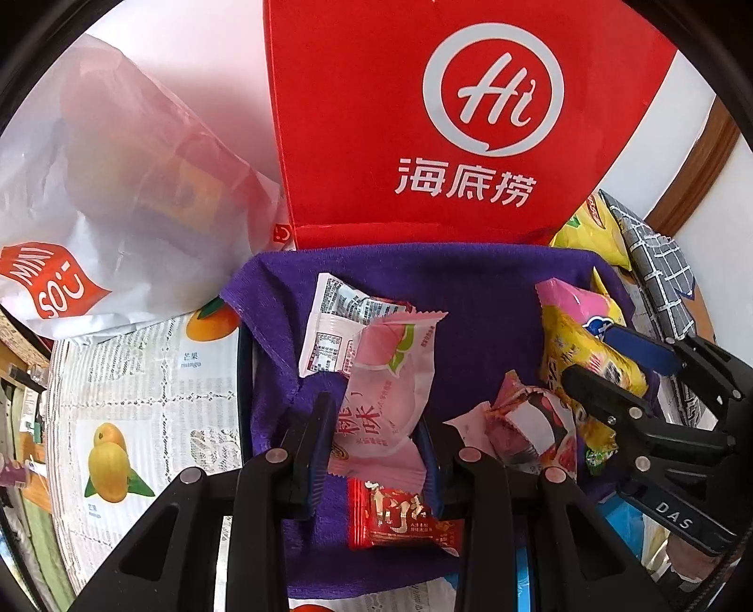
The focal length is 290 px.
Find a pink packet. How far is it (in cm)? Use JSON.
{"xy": [388, 390], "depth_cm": 9.5}
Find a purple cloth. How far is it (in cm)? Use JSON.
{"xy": [490, 334], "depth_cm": 20.7}
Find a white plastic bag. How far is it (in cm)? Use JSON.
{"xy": [153, 243], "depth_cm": 11.7}
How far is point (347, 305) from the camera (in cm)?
17.5
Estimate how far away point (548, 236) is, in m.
0.206
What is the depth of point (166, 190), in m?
0.110
